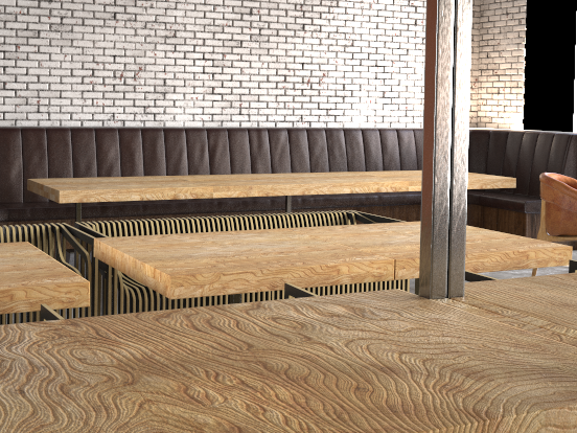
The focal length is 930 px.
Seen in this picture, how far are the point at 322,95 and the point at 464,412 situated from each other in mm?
8860

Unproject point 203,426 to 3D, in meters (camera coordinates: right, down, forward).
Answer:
(-0.10, 0.24, 1.08)

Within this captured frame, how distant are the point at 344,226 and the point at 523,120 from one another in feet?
22.9

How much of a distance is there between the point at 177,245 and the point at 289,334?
8.91 ft

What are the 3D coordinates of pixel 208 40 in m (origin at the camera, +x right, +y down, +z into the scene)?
(-0.80, -1.77, 9.18)

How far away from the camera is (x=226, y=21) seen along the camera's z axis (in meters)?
9.25

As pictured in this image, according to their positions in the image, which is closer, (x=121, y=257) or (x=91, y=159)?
(x=121, y=257)

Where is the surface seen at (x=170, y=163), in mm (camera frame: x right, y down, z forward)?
(-1094, -492, 8589)

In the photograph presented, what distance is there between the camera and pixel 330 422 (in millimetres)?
1108

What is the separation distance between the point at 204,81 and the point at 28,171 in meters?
2.11

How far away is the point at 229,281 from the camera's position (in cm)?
357

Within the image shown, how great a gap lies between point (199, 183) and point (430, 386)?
6044mm

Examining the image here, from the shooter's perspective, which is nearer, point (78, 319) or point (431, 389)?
point (431, 389)

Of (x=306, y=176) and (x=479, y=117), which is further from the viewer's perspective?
(x=479, y=117)

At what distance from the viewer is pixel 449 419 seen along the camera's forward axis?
1.13 metres

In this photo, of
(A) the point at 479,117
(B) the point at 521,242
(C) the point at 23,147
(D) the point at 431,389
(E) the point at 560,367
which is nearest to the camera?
(D) the point at 431,389

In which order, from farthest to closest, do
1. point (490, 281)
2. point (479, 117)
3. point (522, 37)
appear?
1. point (479, 117)
2. point (522, 37)
3. point (490, 281)

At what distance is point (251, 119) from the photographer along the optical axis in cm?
951

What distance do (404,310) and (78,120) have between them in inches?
291

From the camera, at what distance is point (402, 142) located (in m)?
9.85

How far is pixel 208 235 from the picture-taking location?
4483 mm

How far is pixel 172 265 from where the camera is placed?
3.68 metres

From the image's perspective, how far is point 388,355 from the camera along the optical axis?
4.59 ft
